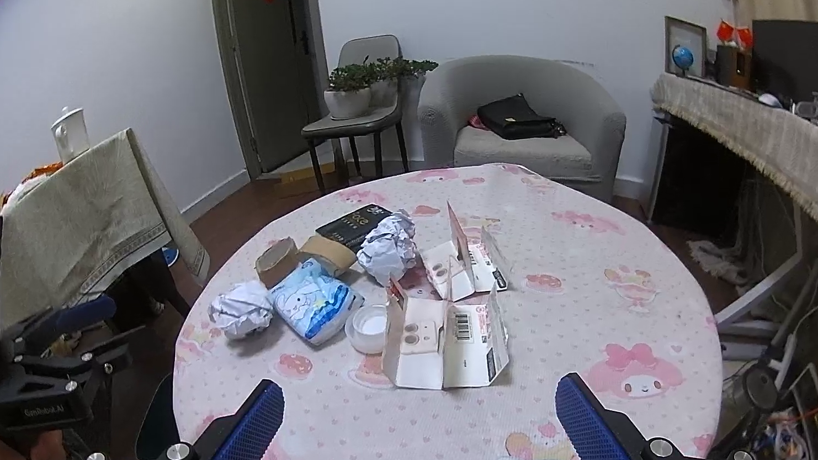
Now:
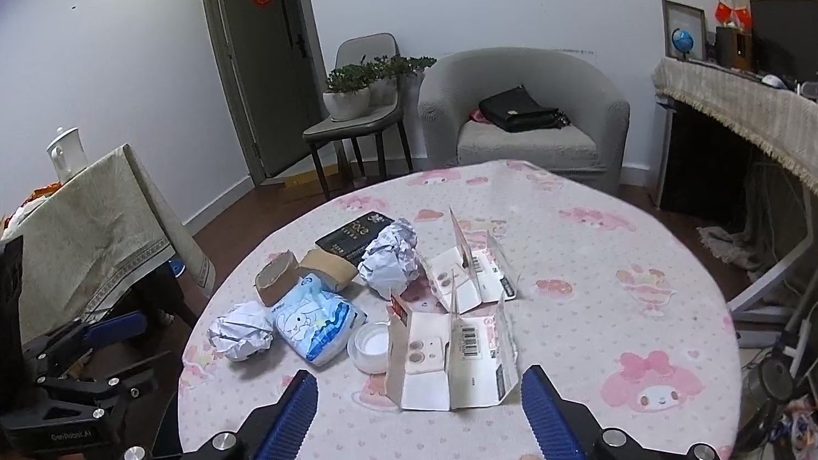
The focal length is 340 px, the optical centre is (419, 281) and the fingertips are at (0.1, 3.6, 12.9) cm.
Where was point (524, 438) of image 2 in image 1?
[514, 417]
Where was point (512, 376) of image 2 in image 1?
[502, 359]
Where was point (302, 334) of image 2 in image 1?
[301, 313]
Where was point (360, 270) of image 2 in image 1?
[359, 257]
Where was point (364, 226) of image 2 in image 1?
[364, 217]
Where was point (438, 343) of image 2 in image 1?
[433, 327]
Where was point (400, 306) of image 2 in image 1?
[398, 290]
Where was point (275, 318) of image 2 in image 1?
[275, 298]
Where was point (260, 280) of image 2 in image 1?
[260, 263]
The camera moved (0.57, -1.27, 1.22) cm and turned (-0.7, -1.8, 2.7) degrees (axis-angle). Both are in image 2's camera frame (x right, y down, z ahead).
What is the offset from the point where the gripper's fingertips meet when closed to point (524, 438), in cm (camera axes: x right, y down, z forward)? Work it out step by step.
Match in image 1: (514, 417)
Lens distortion: too large to triangulate
Depth by eye: about 16.4 cm
Right of the camera: about 5.7 cm
Down from the camera: about 8.5 cm
Offset = (right, down, depth) - fingertips = (5.7, 8.5, 16.4) - (0.1, 3.6, 12.9) = (5.6, 4.9, 3.5) cm
Between the fingers? no
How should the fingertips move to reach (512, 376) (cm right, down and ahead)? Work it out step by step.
Match in image 1: (502, 359)
Lens distortion: too large to triangulate
Depth by eye: about 18.2 cm
Right of the camera: about 5.3 cm
Down from the camera: about 5.4 cm
Offset = (right, down, depth) - fingertips = (5.3, 5.4, 18.2) - (0.1, 3.6, 12.9) = (5.2, 1.8, 5.3) cm
Between the fingers? no
